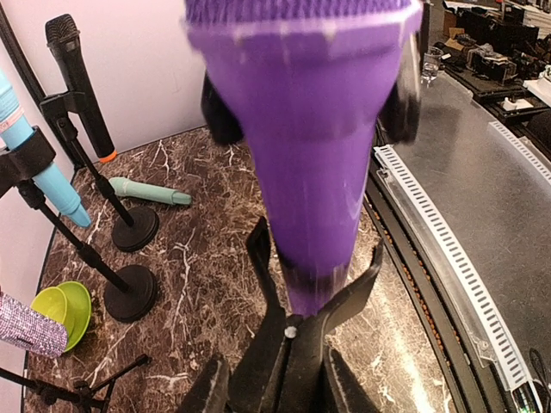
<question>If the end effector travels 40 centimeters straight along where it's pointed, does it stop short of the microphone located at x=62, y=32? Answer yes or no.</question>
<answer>no</answer>
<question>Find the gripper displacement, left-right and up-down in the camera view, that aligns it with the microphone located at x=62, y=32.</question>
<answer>Shift 27.0 centimeters to the left and 18.4 centimeters up.</answer>
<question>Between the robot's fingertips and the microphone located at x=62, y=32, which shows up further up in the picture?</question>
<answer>In the picture, the microphone located at x=62, y=32 appears further up.</answer>
